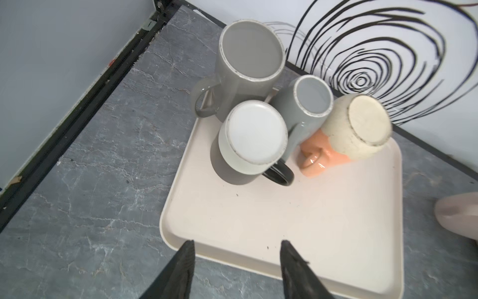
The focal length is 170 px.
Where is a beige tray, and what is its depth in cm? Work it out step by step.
Position in the image: (298, 219)
Endpoints: (169, 192), (402, 222)
Size in pixels = sqrt((402 - 169)^2 + (222 - 192)^2) = 235 px
Actual size ≈ 38.7 cm
Depth = focal length * actual size / size in pixels = 170 * 38.7 / 235 = 28.0 cm
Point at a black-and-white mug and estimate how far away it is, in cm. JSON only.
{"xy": [252, 140], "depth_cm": 17.0}
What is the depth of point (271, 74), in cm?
17.9
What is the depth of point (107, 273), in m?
0.20
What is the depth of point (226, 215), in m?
0.24
